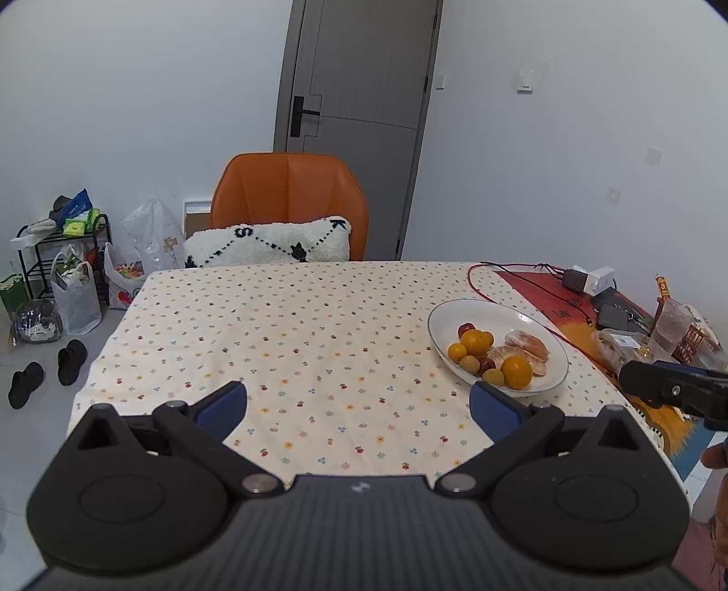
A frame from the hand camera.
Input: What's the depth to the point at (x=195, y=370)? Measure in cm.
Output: 34.9 cm
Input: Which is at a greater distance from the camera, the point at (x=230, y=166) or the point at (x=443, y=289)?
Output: The point at (x=230, y=166)
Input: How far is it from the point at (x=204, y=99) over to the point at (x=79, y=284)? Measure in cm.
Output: 114.4 cm
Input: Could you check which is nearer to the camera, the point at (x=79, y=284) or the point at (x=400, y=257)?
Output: The point at (x=79, y=284)
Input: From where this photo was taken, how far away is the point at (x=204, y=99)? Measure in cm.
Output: 142.1 cm
